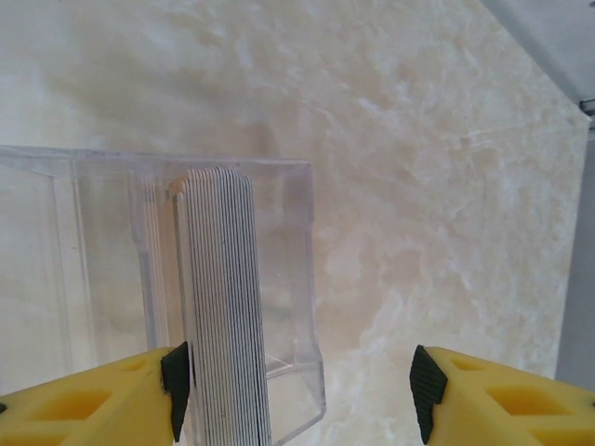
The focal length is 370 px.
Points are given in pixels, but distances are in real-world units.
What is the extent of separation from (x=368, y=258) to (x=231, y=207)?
0.134 metres

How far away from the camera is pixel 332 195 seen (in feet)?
0.671

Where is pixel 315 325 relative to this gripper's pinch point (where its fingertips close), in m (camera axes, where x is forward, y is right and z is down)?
(0.106, 0.009, 0.018)

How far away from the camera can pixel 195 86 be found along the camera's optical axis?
6.35 inches

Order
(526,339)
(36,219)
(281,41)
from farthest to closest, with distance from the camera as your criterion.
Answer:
(526,339) → (281,41) → (36,219)

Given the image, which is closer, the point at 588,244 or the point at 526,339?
the point at 526,339

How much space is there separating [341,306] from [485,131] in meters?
0.191

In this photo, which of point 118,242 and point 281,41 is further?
point 281,41

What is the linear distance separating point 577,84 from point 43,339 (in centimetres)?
51.6

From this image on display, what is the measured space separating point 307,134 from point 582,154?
1.204 feet

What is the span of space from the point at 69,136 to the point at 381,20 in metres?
0.188

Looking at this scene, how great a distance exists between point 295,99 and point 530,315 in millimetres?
300

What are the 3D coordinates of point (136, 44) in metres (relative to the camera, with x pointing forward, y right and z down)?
(0.148, -0.066, -0.075)

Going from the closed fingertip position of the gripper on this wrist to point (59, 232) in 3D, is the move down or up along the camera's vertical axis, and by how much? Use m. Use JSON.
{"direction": "up", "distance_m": 0.033}

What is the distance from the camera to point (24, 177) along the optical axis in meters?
0.128

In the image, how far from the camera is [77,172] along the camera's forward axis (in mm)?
137

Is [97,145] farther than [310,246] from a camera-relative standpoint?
No

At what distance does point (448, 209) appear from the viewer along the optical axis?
264 millimetres

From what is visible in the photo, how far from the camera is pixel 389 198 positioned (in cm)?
22.9

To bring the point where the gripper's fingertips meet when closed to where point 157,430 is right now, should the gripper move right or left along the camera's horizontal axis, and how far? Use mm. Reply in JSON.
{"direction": "left", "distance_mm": 31}

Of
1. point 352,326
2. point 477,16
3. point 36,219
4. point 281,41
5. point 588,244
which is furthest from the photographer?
point 588,244

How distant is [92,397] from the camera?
0.072 m

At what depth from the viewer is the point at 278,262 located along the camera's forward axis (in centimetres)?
18.6

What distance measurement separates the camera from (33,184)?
0.130 metres

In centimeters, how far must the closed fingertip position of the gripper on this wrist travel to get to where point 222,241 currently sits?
3.9

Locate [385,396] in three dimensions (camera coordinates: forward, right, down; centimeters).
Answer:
(23.1, 5.6, 10.7)

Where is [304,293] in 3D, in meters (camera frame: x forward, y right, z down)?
(0.195, 0.004, 0.035)
